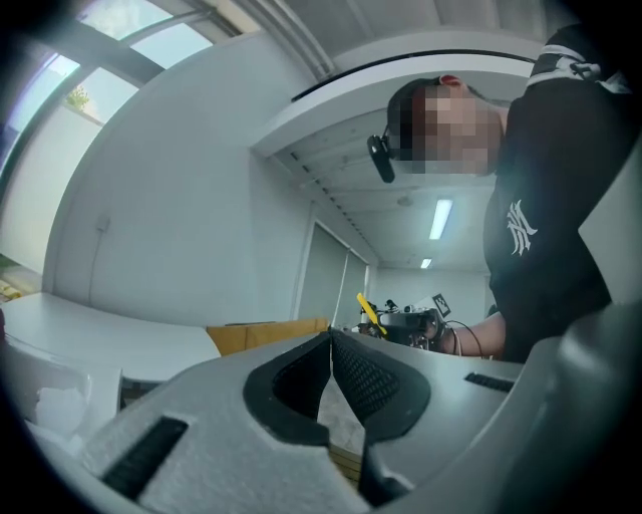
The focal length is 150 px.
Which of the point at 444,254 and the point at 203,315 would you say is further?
the point at 444,254

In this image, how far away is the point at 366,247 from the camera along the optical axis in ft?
13.58

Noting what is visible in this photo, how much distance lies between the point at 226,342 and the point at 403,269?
193.29 inches

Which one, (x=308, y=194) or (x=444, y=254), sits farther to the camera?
(x=444, y=254)

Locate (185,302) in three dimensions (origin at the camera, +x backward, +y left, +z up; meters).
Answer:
(-0.904, 1.070, -0.363)

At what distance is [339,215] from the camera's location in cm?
275.5

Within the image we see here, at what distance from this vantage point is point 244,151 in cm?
129.1

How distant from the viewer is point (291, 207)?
74.82 inches

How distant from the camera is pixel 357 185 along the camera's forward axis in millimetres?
2065

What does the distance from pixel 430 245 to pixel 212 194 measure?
403.4 centimetres

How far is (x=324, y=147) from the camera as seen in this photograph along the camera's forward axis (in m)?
1.54

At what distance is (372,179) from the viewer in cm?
188.3

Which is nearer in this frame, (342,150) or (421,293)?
(342,150)

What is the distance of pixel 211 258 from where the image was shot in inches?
43.50

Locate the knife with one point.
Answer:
(370, 312)

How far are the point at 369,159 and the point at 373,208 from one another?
1040 millimetres

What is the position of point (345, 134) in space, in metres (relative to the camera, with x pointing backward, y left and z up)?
(-1.325, -0.230, 1.274)

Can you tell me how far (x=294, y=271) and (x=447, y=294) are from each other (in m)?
4.49
